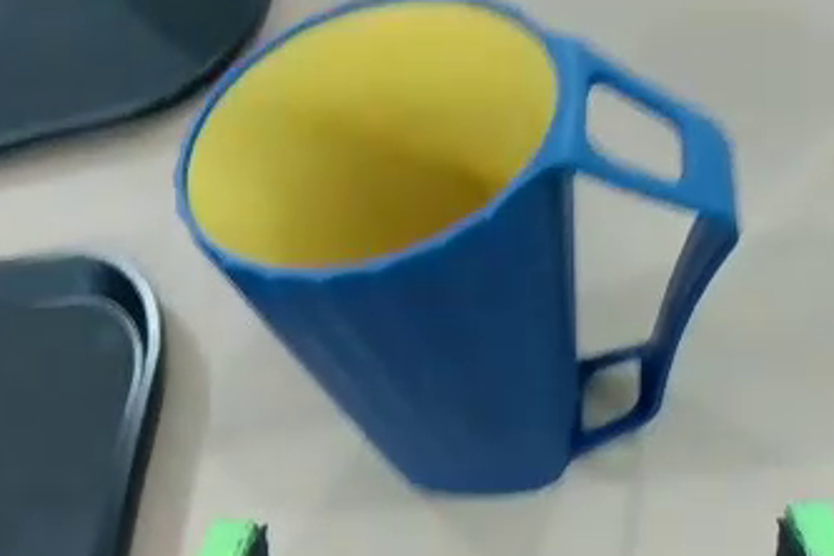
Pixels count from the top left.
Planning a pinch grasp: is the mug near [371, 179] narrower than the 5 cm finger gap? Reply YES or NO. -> NO
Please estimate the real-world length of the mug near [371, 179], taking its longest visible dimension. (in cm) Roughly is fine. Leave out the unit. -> 13
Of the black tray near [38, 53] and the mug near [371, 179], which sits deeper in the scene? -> black tray
